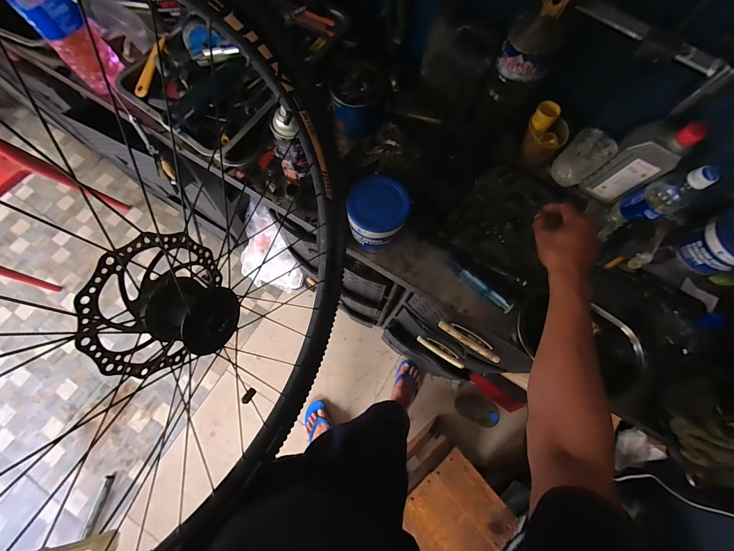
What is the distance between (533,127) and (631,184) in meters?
0.205

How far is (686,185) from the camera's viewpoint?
506 millimetres

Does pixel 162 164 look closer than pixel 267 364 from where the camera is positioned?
Yes

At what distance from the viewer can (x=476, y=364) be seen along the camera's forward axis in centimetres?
82.4

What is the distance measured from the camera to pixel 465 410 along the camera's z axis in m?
1.128

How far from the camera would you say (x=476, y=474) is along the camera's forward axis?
2.893ft

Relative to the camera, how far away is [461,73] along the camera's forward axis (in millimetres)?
572

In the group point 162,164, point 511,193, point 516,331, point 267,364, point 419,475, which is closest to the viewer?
point 516,331

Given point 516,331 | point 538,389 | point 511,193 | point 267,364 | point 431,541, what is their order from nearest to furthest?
1. point 538,389
2. point 516,331
3. point 511,193
4. point 431,541
5. point 267,364

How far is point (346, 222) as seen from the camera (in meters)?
0.546

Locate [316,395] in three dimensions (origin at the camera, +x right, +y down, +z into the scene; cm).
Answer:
(-21.3, 50.6, 131.1)

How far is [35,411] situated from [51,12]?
5.020ft

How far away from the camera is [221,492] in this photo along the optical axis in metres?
0.422

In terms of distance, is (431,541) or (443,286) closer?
(443,286)

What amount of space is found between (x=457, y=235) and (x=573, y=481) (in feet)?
1.292

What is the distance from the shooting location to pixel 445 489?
878mm

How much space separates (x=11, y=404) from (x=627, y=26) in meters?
2.177

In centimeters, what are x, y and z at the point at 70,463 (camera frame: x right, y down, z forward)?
(-116.1, 73.5, 121.9)

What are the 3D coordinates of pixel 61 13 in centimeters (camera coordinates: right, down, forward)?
(-51.6, -44.2, 52.7)

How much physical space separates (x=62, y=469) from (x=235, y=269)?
100.7 cm

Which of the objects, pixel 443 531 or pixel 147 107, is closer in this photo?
pixel 147 107

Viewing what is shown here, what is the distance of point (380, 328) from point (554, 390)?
1.009 meters

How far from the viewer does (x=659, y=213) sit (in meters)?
0.564
